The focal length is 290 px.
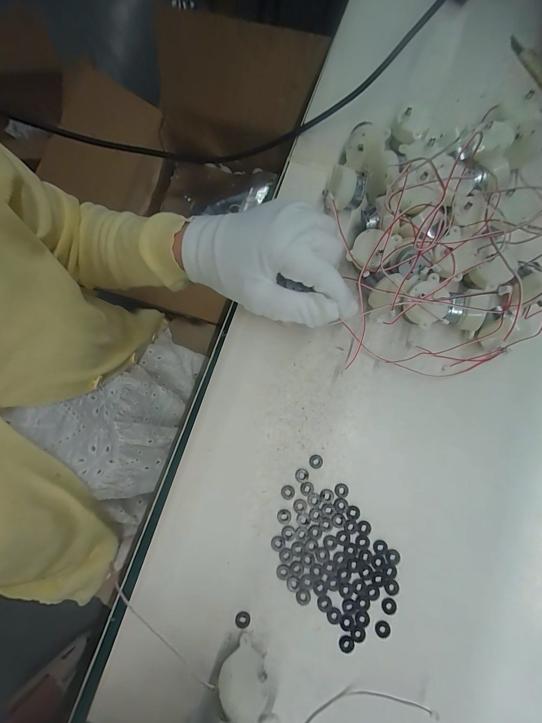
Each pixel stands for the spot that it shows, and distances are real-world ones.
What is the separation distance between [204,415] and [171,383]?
17.2 cm

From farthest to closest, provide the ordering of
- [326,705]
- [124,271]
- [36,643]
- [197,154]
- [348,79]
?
1. [36,643]
2. [197,154]
3. [124,271]
4. [348,79]
5. [326,705]

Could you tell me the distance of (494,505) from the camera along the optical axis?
224mm

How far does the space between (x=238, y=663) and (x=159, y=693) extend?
6.5cm

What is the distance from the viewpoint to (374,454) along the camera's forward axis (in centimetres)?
23.1

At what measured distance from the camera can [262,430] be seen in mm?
231

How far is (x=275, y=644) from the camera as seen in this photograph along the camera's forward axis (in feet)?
0.683

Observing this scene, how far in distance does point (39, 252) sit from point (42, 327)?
0.233 ft

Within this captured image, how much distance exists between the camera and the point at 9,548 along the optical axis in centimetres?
19.3

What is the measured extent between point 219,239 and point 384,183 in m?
0.153

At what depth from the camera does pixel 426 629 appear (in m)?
0.209

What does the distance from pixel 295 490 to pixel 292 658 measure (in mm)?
115

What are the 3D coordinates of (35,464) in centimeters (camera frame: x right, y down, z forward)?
(-16.7, 7.3, 20.3)

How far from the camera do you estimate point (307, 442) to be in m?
0.232

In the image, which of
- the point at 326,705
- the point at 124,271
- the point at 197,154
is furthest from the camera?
the point at 197,154

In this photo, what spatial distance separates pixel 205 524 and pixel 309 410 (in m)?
0.119

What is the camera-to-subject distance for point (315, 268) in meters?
0.203

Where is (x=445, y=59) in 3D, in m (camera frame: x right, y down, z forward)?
(0.241, -0.418, 0.395)

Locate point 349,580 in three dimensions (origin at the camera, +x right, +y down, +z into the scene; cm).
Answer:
(5.9, 16.4, 21.4)

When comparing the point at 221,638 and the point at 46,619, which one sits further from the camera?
the point at 46,619

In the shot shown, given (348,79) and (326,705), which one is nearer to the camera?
(326,705)

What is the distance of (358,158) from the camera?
0.252m

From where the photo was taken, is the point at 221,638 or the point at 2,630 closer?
the point at 221,638
